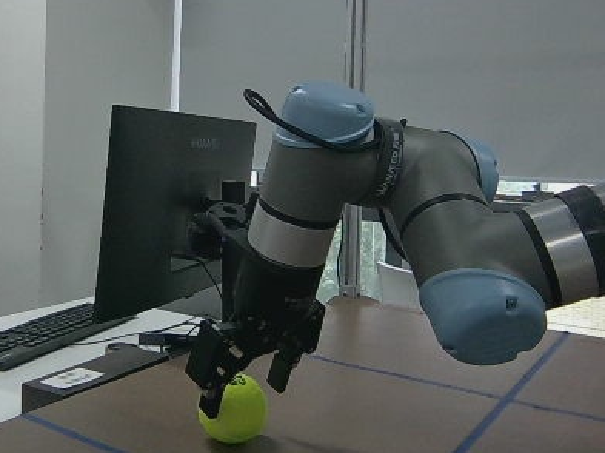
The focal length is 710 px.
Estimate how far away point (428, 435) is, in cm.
73.6
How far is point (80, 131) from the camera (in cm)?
255.7
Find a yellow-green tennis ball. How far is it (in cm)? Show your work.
Position in the image: (239, 421)
Edges: (211, 437), (262, 390)
Apparent span = sqrt((262 - 211)^2 + (437 - 390)^2) = 69 px
Actual span ≈ 6.6 cm
Distance = focal length * actual span / apparent span = 710 * 6.6 / 69 = 67.9 cm
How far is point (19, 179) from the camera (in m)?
2.461
